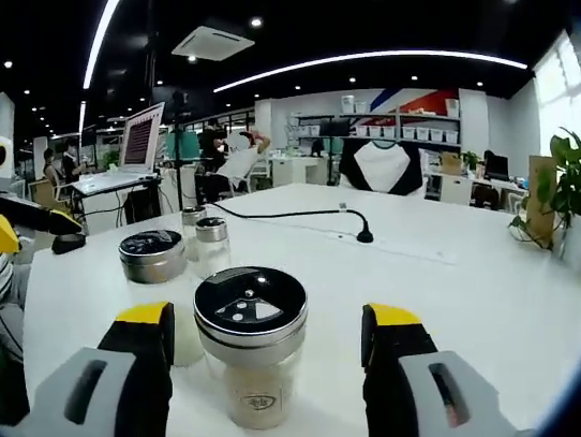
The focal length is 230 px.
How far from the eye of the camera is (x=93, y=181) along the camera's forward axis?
1.729ft

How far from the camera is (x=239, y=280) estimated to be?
0.355ft

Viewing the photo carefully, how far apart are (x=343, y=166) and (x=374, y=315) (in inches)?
46.44

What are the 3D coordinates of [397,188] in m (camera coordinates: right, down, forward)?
(0.562, -0.148, 1.086)

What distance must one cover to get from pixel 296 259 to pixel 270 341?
0.311 meters

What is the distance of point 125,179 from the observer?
0.553m

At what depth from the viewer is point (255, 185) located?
3.786m

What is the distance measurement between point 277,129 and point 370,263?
6.036 m

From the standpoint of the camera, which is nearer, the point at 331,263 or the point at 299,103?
the point at 331,263

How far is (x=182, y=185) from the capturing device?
6.740 ft

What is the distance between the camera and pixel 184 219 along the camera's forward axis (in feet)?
1.123

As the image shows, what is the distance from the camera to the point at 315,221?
22.88 inches

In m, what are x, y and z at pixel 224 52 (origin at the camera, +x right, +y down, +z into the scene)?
(-0.920, -2.455, 2.571)

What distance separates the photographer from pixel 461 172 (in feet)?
6.836

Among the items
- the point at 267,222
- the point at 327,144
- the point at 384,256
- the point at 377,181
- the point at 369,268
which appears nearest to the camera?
the point at 369,268

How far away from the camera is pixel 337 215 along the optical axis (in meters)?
0.639

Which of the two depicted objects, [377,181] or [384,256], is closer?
[384,256]

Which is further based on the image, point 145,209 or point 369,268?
point 145,209

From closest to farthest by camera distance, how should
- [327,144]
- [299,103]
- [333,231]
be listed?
[333,231]
[327,144]
[299,103]

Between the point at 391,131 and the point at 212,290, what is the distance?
16.616 ft

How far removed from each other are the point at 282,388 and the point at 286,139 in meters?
6.135

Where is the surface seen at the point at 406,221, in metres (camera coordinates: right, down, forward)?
(0.332, 0.013, 0.583)

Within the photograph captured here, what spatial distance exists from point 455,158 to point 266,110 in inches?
191.63
